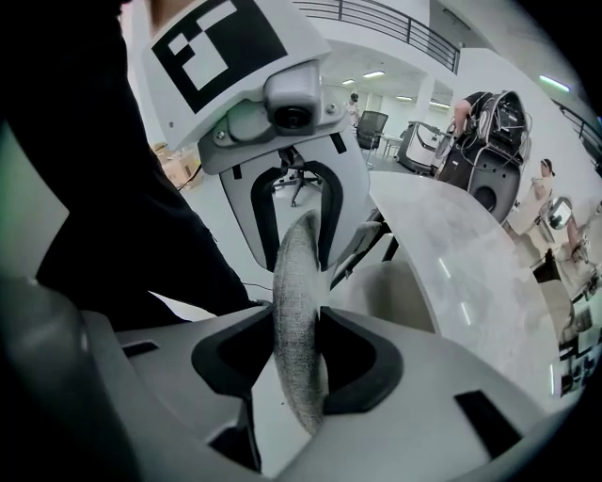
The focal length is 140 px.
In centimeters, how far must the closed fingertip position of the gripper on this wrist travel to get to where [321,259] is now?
5.0

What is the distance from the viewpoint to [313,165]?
107 mm

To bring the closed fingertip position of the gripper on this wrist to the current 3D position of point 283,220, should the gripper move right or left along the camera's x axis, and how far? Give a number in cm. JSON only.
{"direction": "left", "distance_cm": 15.7}

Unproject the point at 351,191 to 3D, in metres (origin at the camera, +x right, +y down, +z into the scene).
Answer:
(0.041, -0.039, 0.110)

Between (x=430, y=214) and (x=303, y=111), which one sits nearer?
(x=303, y=111)

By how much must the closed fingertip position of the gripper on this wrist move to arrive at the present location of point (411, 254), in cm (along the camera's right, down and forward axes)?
(18.0, -2.9, 8.2)

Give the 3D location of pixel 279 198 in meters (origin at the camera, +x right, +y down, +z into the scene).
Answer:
(-0.239, -0.472, 1.580)

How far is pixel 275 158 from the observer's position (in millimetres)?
105

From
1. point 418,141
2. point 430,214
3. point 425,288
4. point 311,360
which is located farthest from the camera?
point 418,141

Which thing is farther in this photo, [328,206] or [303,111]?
[328,206]

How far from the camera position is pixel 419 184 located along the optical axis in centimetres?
34.7

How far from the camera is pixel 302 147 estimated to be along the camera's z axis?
0.10 m

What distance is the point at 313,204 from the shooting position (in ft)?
4.93

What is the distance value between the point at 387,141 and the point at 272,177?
4.47 meters

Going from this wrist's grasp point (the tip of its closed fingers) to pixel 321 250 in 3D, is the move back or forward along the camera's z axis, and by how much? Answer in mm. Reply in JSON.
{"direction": "forward", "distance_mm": 23}

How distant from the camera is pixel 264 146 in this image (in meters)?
0.10

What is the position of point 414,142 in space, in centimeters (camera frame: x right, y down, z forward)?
(249.1, -212.2, 225.0)

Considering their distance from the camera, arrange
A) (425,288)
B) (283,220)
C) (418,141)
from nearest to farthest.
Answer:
(425,288) < (283,220) < (418,141)

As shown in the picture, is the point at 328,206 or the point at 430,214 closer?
the point at 328,206

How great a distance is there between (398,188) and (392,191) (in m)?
0.04

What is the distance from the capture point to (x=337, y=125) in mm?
92

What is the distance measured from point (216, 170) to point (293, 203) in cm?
139.0

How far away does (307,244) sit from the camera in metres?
0.13

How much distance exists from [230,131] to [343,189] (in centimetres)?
10.3

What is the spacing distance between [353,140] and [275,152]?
0.210 ft

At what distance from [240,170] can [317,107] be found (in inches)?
3.11

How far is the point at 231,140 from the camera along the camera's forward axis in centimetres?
9.5
